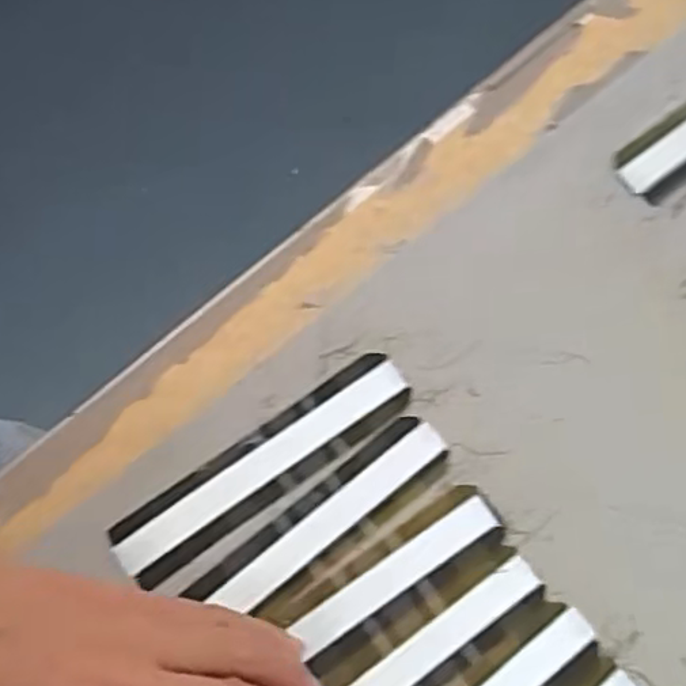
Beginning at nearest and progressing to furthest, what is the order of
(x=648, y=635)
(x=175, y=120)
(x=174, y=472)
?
(x=648, y=635)
(x=174, y=472)
(x=175, y=120)

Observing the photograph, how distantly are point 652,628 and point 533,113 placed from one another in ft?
0.795

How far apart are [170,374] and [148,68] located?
1.618 meters

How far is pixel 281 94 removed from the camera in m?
1.857

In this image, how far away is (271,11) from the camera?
1.788 meters

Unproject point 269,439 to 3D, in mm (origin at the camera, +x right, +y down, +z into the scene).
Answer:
(-32, 42, 381)

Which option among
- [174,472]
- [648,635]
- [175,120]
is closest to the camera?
[648,635]

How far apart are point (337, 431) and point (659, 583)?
0.152 metres

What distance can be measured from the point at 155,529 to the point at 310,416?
3.19 inches

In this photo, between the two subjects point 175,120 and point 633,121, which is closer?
point 633,121

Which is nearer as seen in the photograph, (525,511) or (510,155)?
(525,511)

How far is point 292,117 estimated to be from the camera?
1.890m

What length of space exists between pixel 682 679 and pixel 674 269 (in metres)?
0.177

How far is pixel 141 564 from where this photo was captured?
14.48 inches

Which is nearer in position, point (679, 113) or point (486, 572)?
point (486, 572)

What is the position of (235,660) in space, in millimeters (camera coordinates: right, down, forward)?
(-38, 113, 308)

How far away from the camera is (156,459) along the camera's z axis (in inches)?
15.10

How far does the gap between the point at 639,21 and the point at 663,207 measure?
0.337ft

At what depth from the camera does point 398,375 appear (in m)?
0.385

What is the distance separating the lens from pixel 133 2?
1.797 m

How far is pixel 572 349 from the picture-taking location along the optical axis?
0.382m

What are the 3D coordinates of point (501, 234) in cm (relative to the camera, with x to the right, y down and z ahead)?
(7.5, -5.1, 39.9)

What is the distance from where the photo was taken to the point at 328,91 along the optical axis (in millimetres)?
1894
